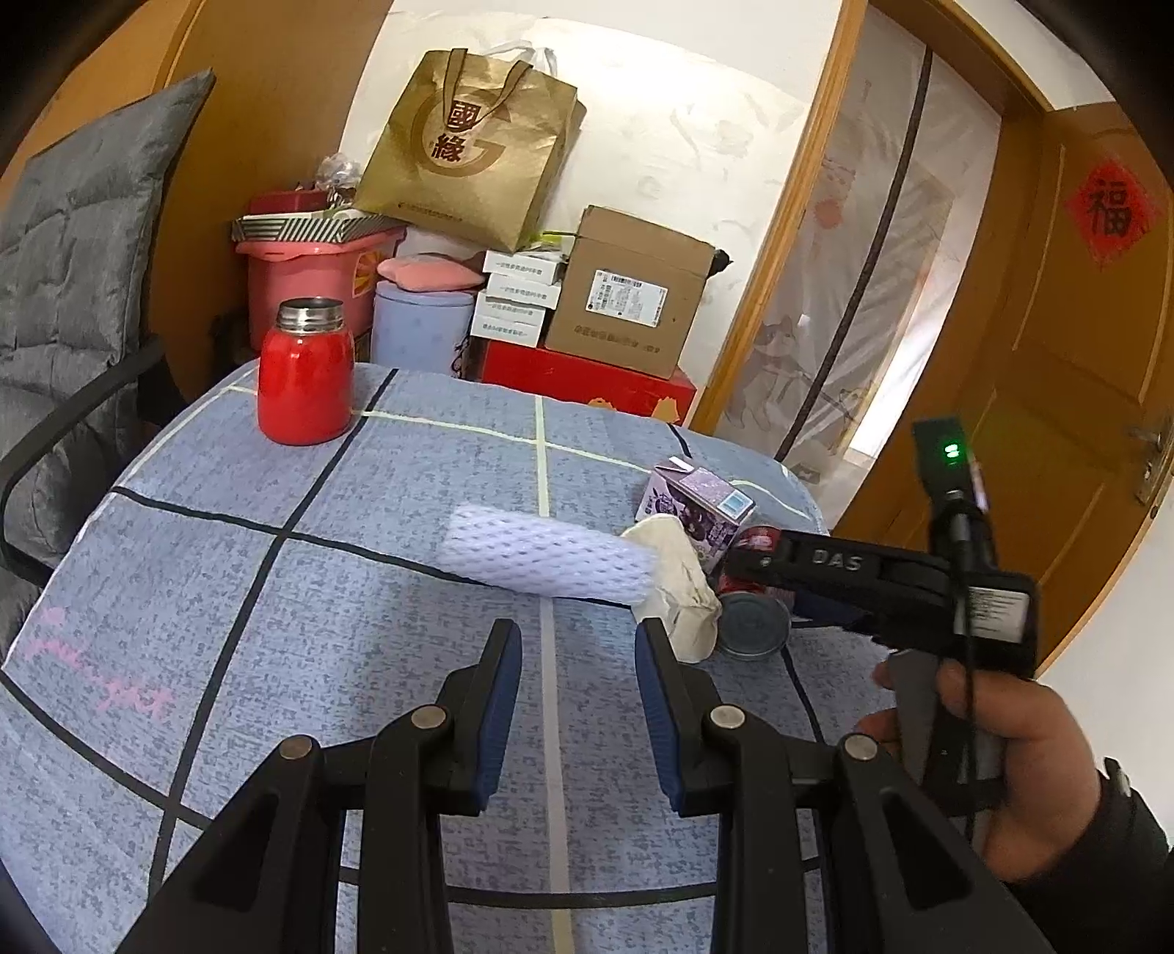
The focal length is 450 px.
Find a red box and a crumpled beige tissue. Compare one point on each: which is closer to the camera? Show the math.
Red box: at (587, 379), depth ≈ 77.9 cm
Crumpled beige tissue: at (678, 579), depth ≈ 23.6 cm
Comparison: 23.6 < 77.9
Closer to the camera: crumpled beige tissue
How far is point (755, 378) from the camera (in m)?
1.245
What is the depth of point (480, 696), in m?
0.087
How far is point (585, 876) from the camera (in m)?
0.130
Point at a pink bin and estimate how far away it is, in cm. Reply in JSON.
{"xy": [307, 275], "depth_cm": 52.4}
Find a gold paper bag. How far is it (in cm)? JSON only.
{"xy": [477, 153], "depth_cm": 49.5}
